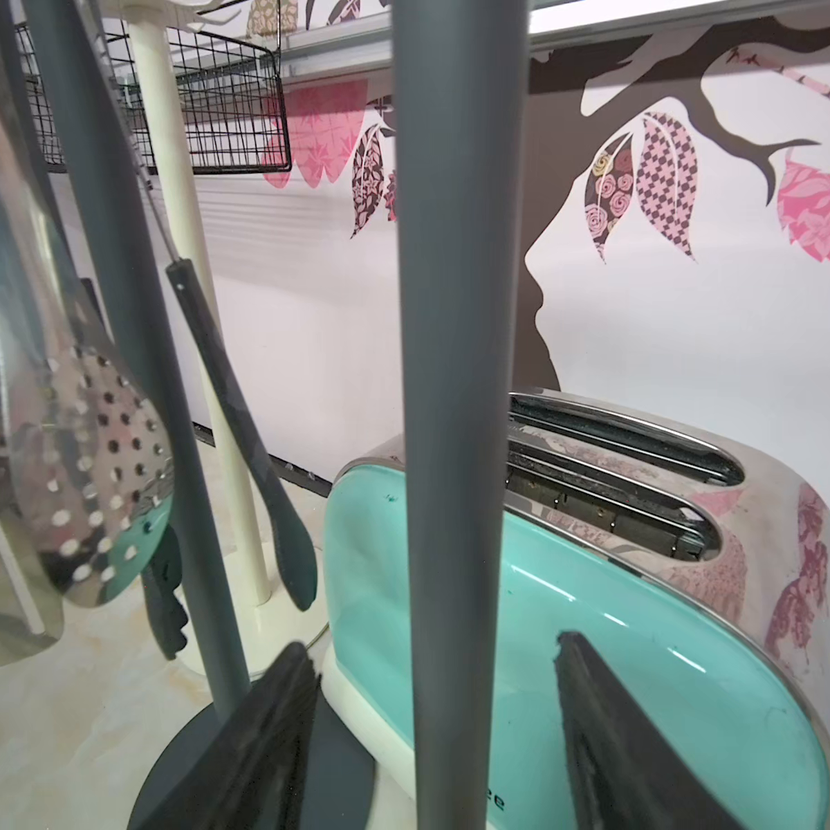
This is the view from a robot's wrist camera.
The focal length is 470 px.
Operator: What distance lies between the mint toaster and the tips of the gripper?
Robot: 11.2 centimetres.
